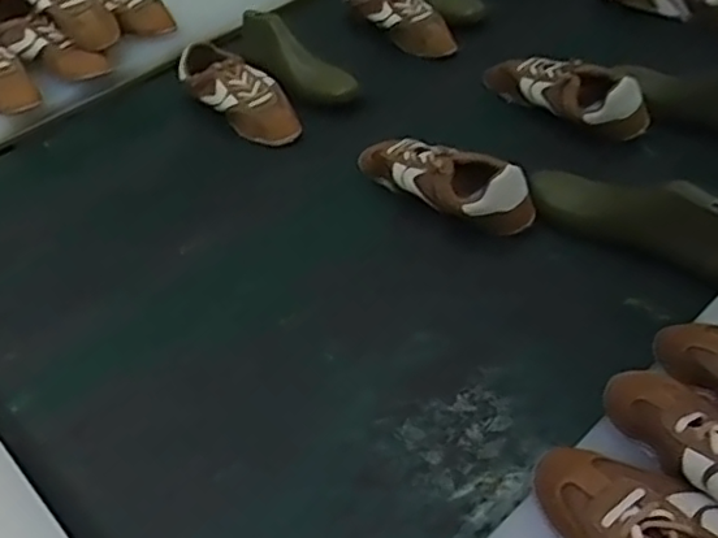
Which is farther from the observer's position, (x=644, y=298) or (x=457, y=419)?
(x=644, y=298)

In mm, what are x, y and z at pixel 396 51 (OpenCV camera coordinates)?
(60, -350, 1211)

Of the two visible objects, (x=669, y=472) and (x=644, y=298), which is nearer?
(x=669, y=472)

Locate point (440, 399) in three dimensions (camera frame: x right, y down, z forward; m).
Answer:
(0.076, 0.122, 0.703)

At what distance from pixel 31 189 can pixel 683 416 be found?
35.91 inches

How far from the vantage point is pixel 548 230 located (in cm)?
84.9

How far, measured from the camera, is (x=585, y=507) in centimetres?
53.1

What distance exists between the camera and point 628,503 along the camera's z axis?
0.528 m

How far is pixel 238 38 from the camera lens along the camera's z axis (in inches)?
46.95

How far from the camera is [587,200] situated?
84.1cm

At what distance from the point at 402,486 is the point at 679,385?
24.7cm

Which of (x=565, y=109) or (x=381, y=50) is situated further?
(x=381, y=50)

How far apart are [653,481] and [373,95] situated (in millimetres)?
922

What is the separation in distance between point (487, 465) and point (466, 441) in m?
0.030

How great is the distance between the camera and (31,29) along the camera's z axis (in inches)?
43.19

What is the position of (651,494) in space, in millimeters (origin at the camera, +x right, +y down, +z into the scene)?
(206, 159, 532)

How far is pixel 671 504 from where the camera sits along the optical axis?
0.526m

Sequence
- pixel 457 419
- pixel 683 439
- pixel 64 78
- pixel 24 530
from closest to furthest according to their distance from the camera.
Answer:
pixel 683 439
pixel 24 530
pixel 457 419
pixel 64 78

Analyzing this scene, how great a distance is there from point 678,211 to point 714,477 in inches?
13.61

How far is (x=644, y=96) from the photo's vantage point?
0.981 metres

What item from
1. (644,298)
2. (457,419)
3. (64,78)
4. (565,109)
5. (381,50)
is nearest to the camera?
(457,419)

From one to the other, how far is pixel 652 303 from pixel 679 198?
111 millimetres

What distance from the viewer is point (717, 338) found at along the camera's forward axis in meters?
0.628
